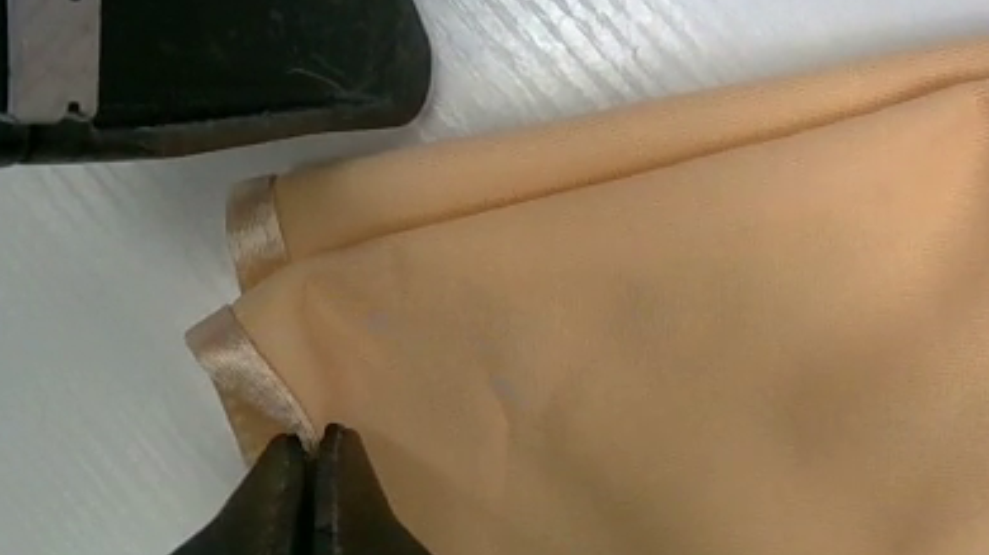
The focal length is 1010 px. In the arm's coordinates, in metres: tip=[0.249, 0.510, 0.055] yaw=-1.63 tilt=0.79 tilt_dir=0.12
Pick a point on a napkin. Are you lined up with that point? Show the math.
Napkin: pixel (703, 348)
Spot straight below the gripper: (345, 427)
Gap right in the picture: about 0.057 m
Gap up in the picture: about 0.014 m
Picture right, in the arm's axes = (cos(yaw), sin(yaw)) = (cos(-1.63), sin(-1.63)) = (-0.059, -0.998)
Picture up, in the arm's axes = (-sin(yaw), cos(yaw)) = (0.998, -0.059)
Move = gap right * picture right + gap up * picture up = 0.057 * (-0.059, -0.998) + 0.014 * (0.998, -0.059) = (0.011, -0.058) m
New position = tip + move = (0.249, 0.510) + (0.011, -0.058) = (0.260, 0.452) m
Distance to move = sqrt(0.011^2 + (-0.058)^2) = 0.059 m
Lined up (within 0.02 m)? 0.059 >= 0.02, so no
